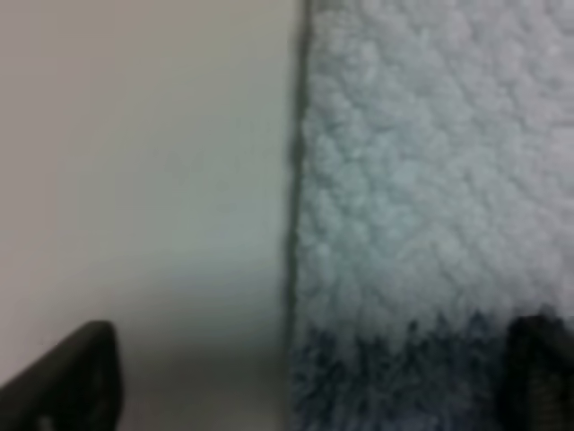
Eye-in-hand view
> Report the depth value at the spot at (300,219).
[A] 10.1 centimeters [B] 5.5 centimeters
A
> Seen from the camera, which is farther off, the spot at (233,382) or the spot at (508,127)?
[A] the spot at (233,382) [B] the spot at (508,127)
A
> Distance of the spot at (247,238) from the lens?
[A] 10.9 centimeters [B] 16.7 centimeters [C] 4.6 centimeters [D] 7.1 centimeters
A
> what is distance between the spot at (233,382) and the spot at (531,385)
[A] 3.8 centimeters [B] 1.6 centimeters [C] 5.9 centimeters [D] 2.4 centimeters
C
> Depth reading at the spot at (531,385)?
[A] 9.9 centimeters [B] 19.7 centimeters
A
